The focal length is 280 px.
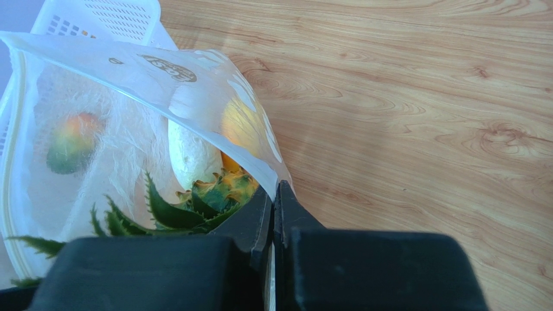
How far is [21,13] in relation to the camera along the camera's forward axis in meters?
0.533

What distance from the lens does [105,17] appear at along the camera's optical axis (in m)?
0.462

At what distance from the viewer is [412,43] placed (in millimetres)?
322

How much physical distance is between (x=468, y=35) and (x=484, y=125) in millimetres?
102

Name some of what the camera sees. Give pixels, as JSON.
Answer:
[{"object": "bag", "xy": [116, 71]}]

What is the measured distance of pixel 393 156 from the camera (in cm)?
30.9

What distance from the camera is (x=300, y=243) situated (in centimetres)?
3.4

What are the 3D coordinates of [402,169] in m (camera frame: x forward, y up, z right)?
(0.303, -0.016, 0.142)

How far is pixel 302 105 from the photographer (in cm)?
36.1

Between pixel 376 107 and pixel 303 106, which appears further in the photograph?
pixel 303 106

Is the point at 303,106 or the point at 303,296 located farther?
the point at 303,106

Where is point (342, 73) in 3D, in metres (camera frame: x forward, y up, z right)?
(0.348, 0.101, 0.088)

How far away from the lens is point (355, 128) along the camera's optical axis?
0.330 meters

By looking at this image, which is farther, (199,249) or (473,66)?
(473,66)

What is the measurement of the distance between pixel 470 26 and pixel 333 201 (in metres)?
0.244

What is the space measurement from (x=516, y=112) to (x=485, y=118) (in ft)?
0.086

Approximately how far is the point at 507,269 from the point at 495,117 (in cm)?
14.6

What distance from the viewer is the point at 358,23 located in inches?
13.86
